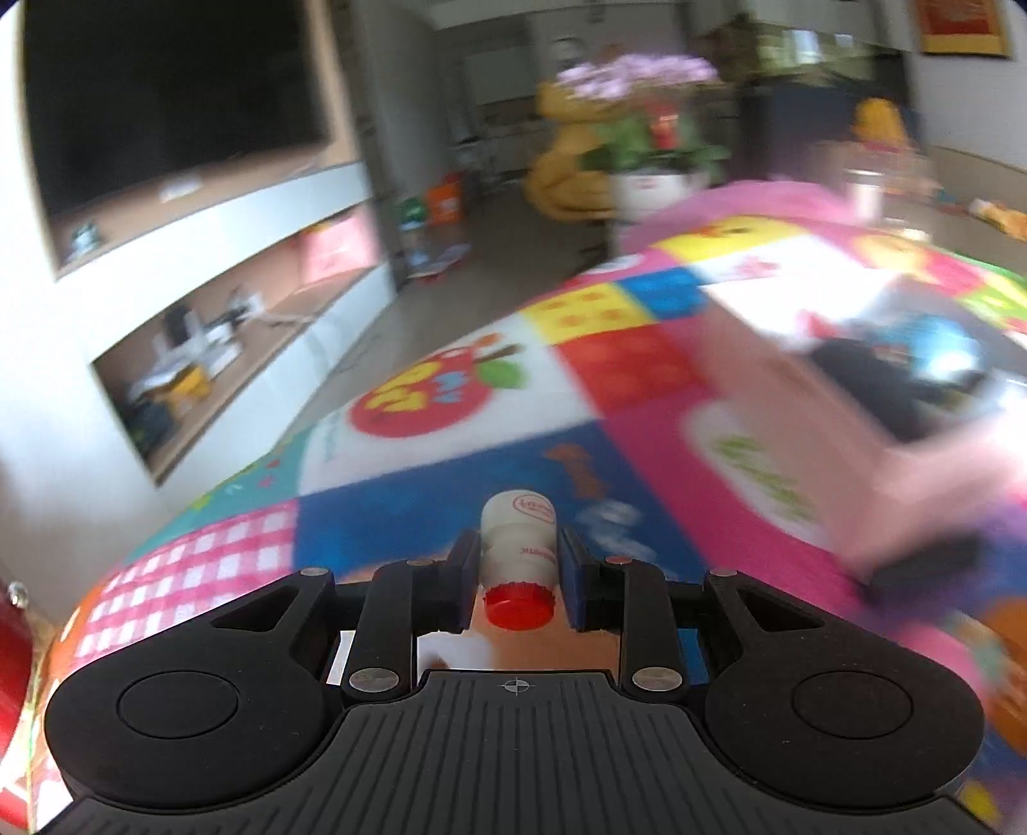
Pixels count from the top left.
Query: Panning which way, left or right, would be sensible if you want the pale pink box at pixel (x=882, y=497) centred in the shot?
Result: Right
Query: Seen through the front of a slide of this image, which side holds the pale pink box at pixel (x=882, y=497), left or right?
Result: Right
